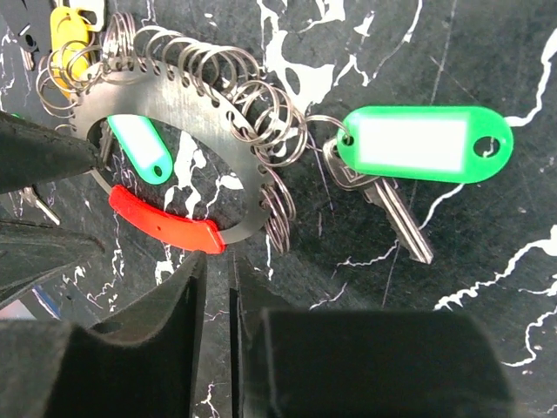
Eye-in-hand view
Query: Does reaching the yellow key seen at <69, 25> with the camera take a longer move than reaching the small green tag seen at <417, 143>?
Result: yes
Query: Calling sorted(objects, key=lambda o: o.y) on pixel coordinates with y pointing down, which is first, the red plastic segment seen at <189, 234> or the yellow key seen at <69, 25>?
Result: the yellow key
Query: Is the pixel column number of the yellow key seen at <69, 25> higher than that of the image's centre column?
Result: no
Query: In the camera's view, which way, right or left, should the small green tag seen at <417, 143> be pushed to move it toward the gripper?
Result: left
Query: Imagine showing someone this image flipped left-to-right; which object would they see farther left, the yellow key seen at <69, 25> or the small green tag seen at <417, 143>?
Result: the small green tag
Query: Suppose the image is mirrored so that its top and bottom trade places. Is the red plastic segment seen at <189, 234> then on the right or left side?
Result: left
